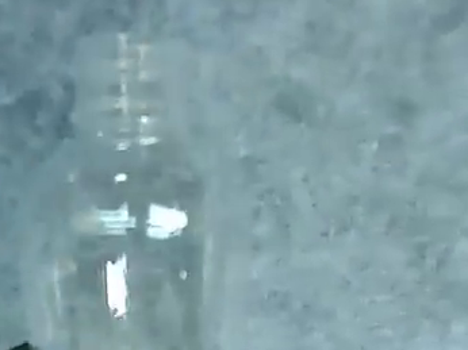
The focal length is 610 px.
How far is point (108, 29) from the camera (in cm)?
11.1
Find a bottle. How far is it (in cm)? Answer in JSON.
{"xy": [125, 269], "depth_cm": 11.9}
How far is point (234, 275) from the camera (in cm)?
12.9
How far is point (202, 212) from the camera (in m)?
0.118
